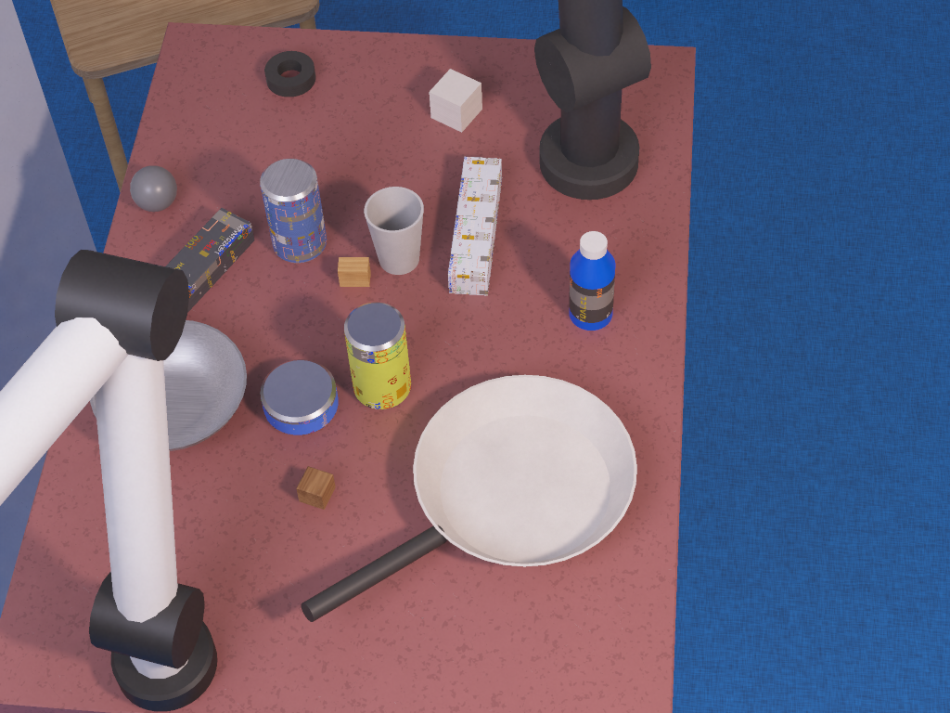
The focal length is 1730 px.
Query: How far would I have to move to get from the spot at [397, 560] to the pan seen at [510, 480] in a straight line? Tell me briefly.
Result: Best guess: 0.6 ft.
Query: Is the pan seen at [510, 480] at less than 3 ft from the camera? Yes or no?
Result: no
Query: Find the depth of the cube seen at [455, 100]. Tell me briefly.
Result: Roughly 7.1 ft.
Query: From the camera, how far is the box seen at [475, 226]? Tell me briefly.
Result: It's about 6.7 ft away.
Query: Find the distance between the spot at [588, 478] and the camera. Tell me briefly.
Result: Maybe 6.2 ft.
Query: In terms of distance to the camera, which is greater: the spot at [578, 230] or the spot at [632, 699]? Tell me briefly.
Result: The spot at [578, 230] is more distant.
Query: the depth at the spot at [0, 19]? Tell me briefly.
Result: It's 7.5 ft away.
